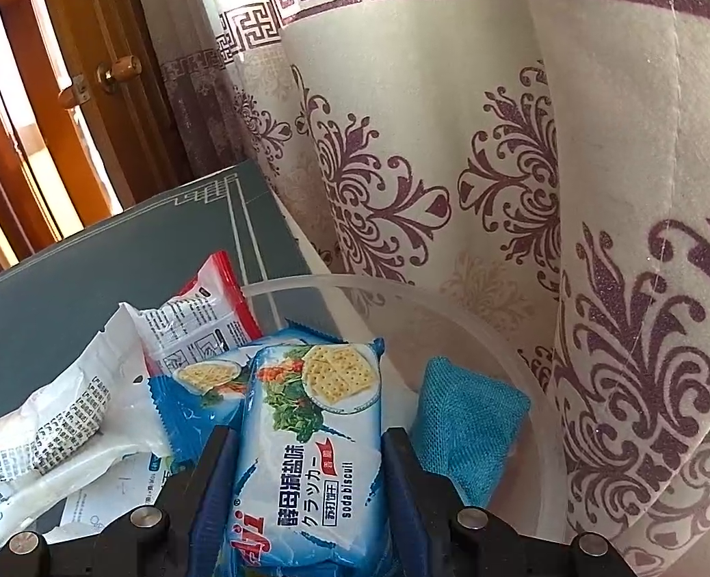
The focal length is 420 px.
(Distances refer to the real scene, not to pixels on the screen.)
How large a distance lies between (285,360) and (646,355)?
106mm

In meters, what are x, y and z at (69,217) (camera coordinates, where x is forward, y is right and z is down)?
(1.464, -1.185, -0.329)

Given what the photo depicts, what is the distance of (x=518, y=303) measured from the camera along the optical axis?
0.233 m

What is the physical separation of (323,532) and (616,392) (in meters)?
0.082

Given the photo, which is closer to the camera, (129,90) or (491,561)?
(491,561)

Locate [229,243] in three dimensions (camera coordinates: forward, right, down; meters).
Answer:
(0.363, -0.111, -0.042)

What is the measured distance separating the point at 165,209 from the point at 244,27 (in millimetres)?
245

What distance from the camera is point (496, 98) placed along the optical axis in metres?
0.179

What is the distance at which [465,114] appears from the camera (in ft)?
0.600

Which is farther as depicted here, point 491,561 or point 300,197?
point 300,197

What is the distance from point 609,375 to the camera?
91 mm

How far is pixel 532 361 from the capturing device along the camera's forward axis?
244 millimetres

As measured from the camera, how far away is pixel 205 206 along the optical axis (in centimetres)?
45.0

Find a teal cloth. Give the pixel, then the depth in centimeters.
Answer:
(470, 418), 13.1 centimeters

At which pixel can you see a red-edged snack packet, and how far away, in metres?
(206, 305), 0.202 metres

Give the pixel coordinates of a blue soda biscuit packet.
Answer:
[316, 446]

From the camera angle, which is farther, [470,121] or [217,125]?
[217,125]

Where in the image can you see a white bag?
(46, 446)

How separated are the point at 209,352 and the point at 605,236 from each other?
181 millimetres

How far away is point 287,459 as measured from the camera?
10.5 cm

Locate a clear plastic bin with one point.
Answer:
(544, 445)

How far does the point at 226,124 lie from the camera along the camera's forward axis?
3.107ft
